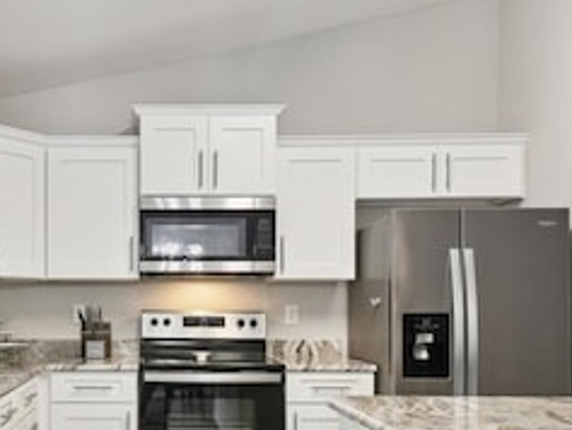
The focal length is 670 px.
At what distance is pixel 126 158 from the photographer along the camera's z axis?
383 cm

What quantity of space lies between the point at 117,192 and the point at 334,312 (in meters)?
1.55

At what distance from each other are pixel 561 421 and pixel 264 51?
3239 mm

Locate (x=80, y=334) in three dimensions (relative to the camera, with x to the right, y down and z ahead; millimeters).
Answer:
(-1272, 730, 3922)

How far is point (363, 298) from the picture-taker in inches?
158

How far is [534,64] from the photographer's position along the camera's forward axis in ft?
14.2

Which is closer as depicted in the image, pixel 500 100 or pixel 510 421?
pixel 510 421

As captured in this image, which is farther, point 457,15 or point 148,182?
point 457,15

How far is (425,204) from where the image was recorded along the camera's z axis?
171 inches

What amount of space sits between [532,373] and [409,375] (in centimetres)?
60

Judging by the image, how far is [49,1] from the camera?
317 centimetres

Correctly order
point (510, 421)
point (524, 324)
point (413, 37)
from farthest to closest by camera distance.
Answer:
point (413, 37), point (524, 324), point (510, 421)

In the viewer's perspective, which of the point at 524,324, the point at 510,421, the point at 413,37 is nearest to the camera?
the point at 510,421

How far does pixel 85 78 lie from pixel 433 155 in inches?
84.4

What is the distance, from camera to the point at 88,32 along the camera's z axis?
3.62m

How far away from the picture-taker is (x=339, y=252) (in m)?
3.97

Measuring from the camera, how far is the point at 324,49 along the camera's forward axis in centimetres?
461

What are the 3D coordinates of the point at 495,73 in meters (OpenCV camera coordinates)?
(1.24, -0.83, 4.77)

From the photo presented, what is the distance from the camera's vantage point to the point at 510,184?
423 cm

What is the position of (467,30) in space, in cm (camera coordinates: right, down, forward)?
(106, -111, 477)

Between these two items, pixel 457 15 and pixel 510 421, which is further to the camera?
pixel 457 15

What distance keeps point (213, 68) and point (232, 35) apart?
300 mm

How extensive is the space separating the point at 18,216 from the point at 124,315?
0.93 m
